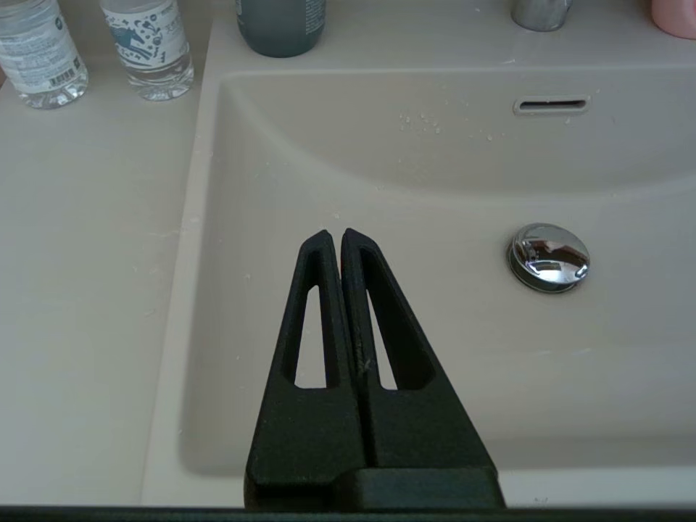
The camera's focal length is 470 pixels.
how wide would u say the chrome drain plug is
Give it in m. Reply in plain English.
It measures about 0.071 m.
